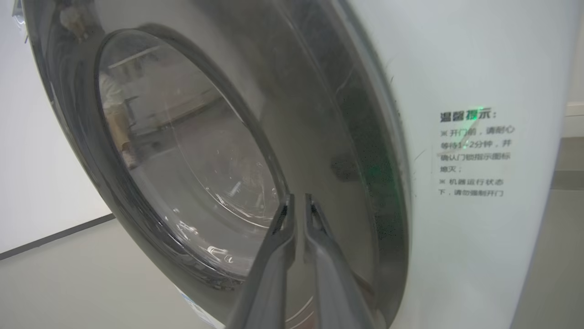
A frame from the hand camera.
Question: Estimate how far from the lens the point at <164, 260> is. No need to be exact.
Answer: 0.31 m

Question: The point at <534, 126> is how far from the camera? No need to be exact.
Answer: 0.09 m

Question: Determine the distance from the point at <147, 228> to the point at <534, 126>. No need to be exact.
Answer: 0.39 m

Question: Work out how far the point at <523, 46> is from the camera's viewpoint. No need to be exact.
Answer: 0.08 m

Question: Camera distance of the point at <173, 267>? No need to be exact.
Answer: 0.31 m

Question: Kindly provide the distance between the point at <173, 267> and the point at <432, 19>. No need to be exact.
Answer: 0.38 m

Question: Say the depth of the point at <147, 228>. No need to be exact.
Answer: 0.32 m

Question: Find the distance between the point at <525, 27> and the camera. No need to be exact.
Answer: 0.08 m

